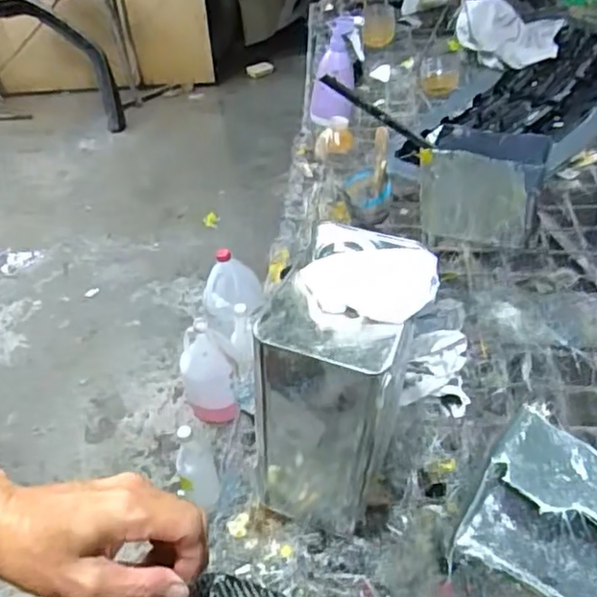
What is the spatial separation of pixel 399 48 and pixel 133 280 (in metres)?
1.13

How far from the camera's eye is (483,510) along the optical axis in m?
0.52

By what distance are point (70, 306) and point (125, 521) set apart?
5.807 feet

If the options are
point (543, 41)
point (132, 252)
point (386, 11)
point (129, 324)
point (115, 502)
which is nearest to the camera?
point (115, 502)

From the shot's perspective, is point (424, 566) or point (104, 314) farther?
point (104, 314)

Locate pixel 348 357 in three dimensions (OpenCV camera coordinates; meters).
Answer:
(0.036, 0.042, 0.438)

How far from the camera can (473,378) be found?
72.3 cm

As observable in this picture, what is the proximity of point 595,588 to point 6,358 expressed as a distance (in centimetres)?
176.1

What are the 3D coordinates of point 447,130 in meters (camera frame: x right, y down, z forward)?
(0.219, -0.247, 0.902)

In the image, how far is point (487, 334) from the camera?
0.77 meters

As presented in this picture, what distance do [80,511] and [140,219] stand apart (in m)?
2.20

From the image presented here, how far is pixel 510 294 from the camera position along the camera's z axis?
808 mm

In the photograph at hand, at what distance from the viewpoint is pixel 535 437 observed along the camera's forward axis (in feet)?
1.65

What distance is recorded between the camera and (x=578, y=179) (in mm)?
989

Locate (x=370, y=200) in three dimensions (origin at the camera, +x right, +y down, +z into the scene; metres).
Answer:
(0.111, -0.153, 0.957)

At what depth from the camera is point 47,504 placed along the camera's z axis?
0.34 metres

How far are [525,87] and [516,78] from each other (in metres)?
0.04

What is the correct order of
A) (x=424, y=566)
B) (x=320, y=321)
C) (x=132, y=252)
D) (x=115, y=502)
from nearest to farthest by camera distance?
(x=115, y=502) → (x=320, y=321) → (x=424, y=566) → (x=132, y=252)

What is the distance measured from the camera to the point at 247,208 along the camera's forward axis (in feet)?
7.61

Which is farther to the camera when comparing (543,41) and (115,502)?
(543,41)

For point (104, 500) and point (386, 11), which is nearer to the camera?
point (104, 500)

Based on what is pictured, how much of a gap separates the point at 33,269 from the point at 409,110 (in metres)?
1.46

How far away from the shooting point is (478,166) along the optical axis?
830 millimetres
